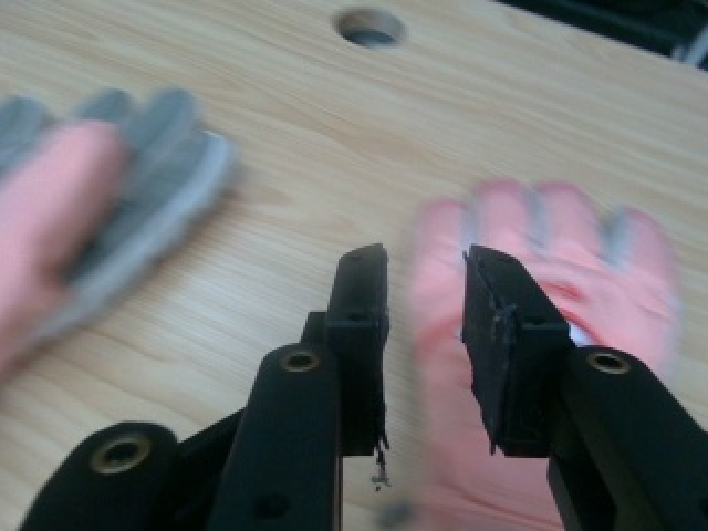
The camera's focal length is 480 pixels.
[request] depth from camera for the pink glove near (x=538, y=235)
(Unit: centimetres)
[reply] 19.1
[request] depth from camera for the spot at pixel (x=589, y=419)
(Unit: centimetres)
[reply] 6.1
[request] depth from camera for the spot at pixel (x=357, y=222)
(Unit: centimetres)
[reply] 23.8
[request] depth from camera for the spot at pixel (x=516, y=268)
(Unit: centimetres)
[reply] 9.4
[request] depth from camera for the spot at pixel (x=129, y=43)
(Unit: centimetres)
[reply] 30.2
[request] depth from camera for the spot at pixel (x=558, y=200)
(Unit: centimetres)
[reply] 21.0
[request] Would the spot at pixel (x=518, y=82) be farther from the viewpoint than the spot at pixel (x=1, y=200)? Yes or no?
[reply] yes
